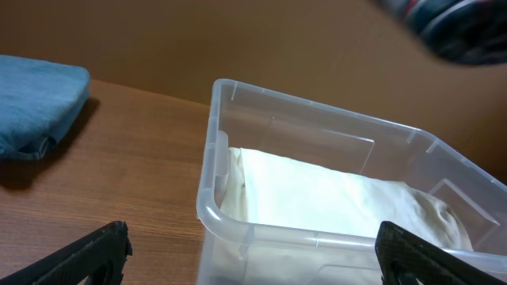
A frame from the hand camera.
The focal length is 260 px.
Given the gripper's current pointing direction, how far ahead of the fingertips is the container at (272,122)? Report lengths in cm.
30.7

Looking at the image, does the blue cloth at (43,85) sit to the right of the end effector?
No.

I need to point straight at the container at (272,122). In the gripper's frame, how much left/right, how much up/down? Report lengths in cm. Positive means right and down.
(+2.6, +7.7)

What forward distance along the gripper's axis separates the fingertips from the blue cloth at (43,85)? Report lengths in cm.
30.8

